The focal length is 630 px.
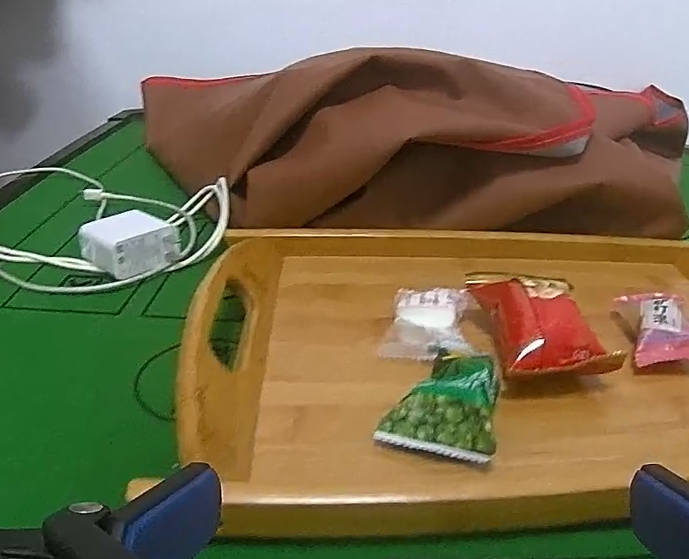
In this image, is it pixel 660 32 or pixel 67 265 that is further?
pixel 660 32

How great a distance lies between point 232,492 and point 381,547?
6.2cm

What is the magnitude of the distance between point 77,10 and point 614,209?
840mm

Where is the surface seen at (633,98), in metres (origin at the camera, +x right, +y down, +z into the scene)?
(0.288, -0.189, 0.578)

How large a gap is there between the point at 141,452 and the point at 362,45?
72.3 centimetres

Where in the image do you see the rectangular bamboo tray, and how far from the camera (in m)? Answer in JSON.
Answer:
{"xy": [307, 424], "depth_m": 0.286}

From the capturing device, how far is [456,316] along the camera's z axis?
0.34 meters

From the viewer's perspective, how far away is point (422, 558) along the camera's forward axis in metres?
0.23

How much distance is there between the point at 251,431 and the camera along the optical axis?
0.28 m

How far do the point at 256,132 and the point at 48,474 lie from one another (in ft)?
0.95

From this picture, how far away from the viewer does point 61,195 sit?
604mm

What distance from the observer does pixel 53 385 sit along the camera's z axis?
324mm

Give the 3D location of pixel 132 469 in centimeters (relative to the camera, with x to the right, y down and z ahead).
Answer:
(-9.9, 8.5, 27.0)

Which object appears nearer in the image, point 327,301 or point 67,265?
point 327,301

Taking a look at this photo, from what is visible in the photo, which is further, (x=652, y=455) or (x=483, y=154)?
(x=483, y=154)

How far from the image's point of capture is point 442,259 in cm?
44.4

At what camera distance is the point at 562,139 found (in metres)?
0.43

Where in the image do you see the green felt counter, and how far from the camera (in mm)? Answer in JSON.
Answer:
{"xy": [8, 424], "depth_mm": 294}

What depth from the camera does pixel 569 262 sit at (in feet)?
1.46
